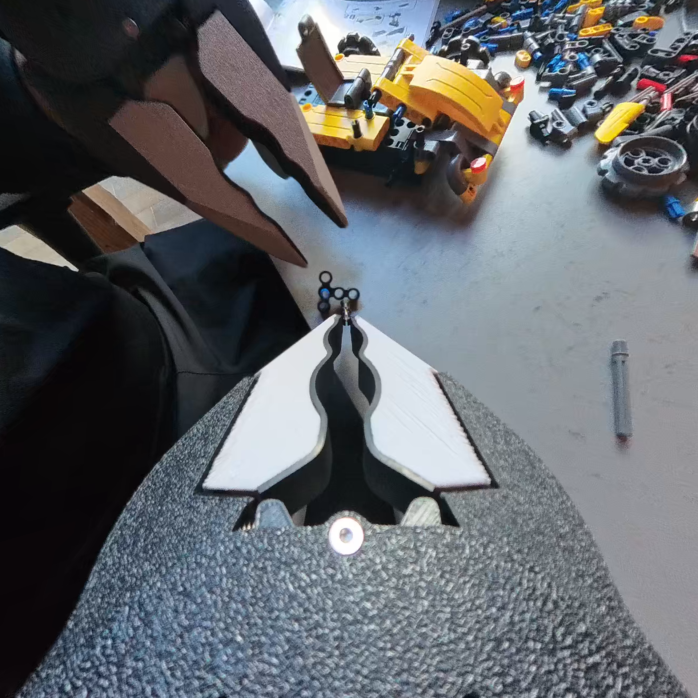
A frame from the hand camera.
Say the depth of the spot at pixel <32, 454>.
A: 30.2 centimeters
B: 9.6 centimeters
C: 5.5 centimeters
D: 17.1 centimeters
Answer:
D: 17.1 centimeters
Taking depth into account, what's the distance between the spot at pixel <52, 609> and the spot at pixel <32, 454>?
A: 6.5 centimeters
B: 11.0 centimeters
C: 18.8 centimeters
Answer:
B: 11.0 centimeters
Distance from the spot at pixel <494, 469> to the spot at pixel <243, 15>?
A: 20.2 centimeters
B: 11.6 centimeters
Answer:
A: 20.2 centimeters
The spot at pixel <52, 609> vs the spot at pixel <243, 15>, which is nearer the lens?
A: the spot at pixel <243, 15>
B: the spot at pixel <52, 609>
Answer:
A: the spot at pixel <243, 15>
